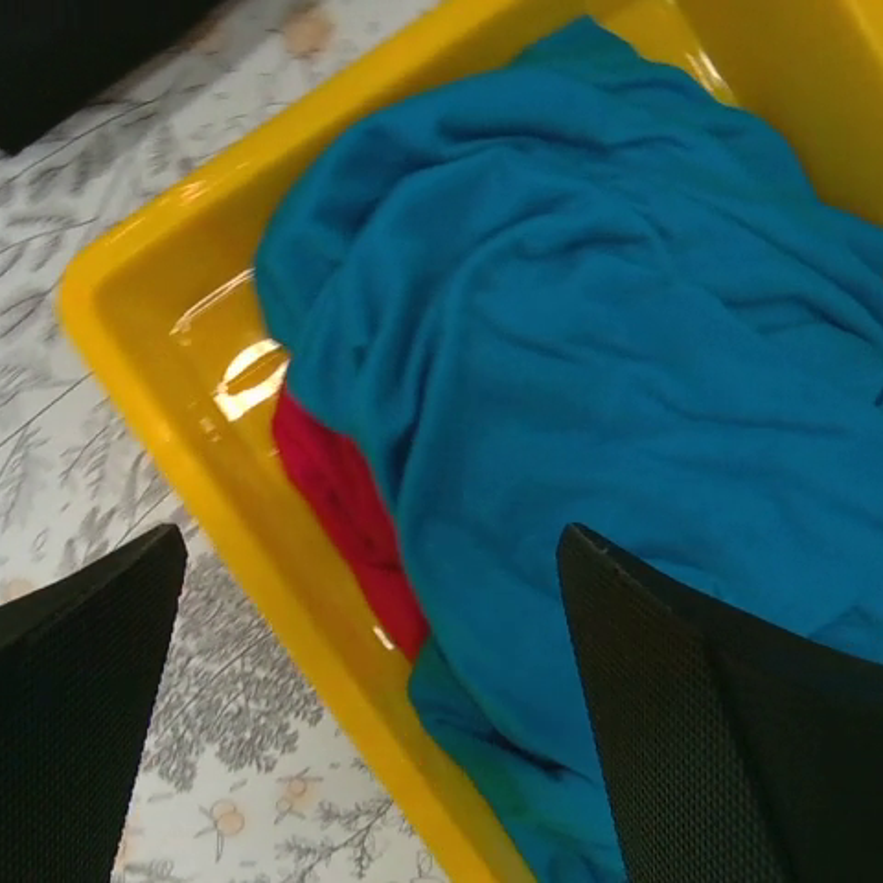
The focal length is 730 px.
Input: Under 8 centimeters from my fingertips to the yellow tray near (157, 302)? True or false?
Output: false
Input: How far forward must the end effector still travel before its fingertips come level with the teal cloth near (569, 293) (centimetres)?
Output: 9.2 centimeters
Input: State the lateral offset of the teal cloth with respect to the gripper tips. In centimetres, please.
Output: right: 5.8 centimeters
